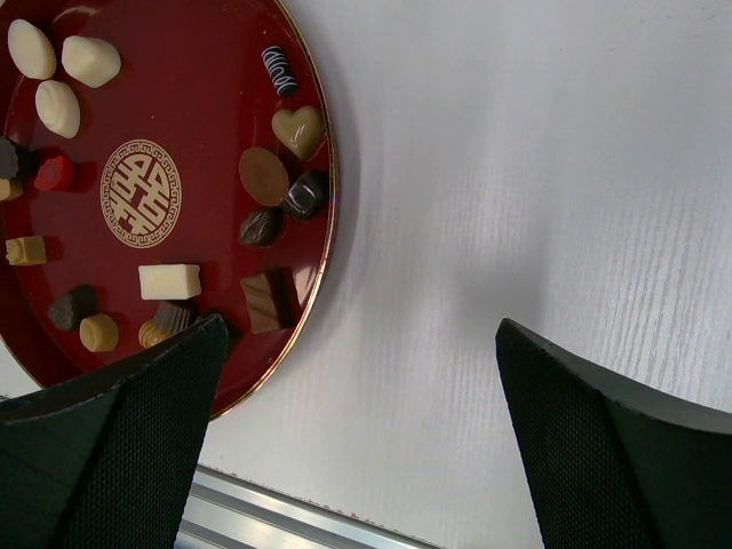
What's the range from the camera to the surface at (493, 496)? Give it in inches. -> Roughly 9.1 in
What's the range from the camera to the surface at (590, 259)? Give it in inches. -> Roughly 8.1 in
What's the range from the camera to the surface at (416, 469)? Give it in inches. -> Roughly 9.6 in
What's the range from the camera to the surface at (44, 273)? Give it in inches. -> Roughly 13.0 in
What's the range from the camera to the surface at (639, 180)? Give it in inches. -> Roughly 7.7 in
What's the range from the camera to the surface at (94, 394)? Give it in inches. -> Roughly 3.3 in
